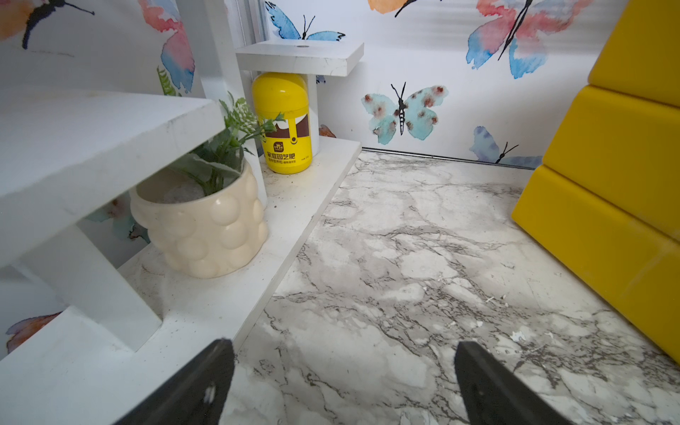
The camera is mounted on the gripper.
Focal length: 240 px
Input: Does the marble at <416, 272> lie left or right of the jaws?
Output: Confirmed: right.
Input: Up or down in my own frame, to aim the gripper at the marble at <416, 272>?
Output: Move the gripper down.
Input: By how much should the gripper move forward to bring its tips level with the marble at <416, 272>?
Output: Around 5.4 inches forward.
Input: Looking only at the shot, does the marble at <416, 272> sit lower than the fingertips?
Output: No.
